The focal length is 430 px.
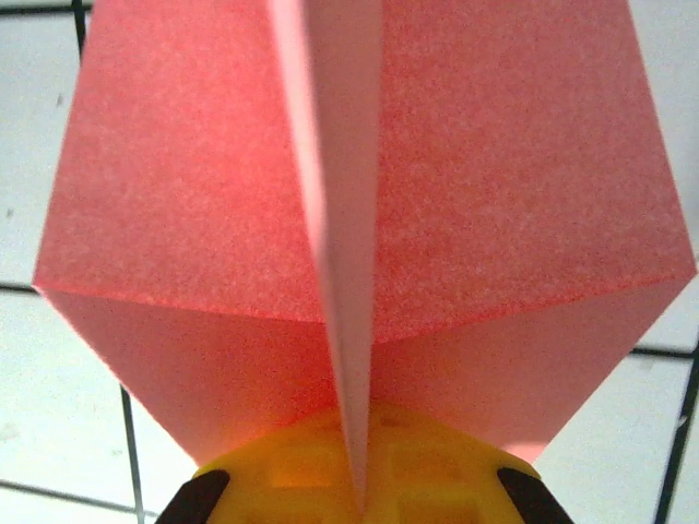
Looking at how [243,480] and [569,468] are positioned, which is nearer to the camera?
[243,480]

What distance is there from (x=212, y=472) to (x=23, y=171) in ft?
0.502

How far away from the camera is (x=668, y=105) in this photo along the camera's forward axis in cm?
11.3

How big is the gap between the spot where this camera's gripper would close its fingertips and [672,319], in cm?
10.1

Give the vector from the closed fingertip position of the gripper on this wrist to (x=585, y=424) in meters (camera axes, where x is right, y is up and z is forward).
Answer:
(0.075, -0.017, 0.046)

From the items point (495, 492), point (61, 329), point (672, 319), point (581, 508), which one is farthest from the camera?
point (61, 329)

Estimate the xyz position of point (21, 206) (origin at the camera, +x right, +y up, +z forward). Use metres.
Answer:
(-0.125, 0.023, 0.163)

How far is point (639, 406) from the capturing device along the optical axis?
0.134 m

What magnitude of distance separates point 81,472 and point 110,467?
0.055ft

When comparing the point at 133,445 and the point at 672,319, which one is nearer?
the point at 672,319

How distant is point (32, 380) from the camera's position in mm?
184

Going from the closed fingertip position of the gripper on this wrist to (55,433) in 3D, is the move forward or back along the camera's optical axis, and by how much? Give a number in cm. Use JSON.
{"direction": "forward", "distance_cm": 9.6}

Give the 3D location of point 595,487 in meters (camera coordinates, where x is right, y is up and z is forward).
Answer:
(0.083, -0.074, 0.144)

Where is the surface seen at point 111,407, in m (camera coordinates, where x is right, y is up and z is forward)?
(-0.099, -0.059, 0.178)

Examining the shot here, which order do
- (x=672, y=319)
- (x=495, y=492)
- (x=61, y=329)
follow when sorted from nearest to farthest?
(x=495, y=492)
(x=672, y=319)
(x=61, y=329)

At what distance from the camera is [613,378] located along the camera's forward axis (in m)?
0.134

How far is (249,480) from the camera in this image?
0.203 ft

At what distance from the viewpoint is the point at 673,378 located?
13.0 cm

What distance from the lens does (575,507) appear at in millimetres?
147

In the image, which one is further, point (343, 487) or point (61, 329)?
point (61, 329)

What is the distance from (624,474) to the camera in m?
0.141

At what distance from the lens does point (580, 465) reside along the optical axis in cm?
14.3

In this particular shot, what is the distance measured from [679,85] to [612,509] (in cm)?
13.4

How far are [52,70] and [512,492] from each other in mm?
181

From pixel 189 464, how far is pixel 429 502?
0.151 meters

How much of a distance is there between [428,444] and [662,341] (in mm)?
99

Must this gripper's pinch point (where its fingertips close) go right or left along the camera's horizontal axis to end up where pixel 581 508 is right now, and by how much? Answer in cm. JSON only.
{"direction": "right", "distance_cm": 7.8}
